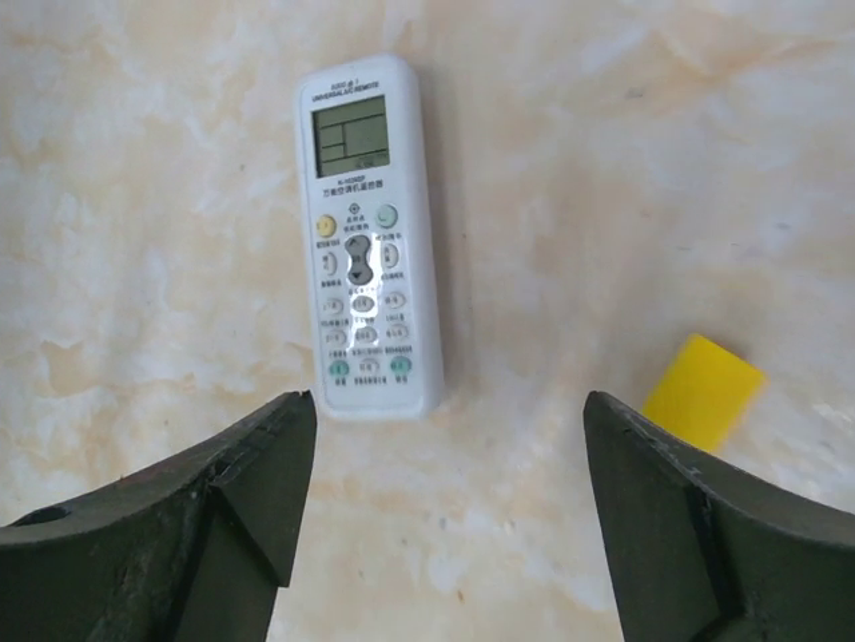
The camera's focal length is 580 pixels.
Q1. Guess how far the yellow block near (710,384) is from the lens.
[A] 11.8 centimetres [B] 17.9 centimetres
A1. [B]

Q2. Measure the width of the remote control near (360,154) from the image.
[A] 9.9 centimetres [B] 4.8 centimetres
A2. [B]

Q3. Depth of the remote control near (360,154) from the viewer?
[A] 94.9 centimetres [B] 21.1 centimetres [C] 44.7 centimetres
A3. [B]

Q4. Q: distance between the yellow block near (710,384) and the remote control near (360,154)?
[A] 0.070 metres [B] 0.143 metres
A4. [B]

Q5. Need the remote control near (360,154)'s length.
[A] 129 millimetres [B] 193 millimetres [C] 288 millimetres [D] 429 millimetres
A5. [A]

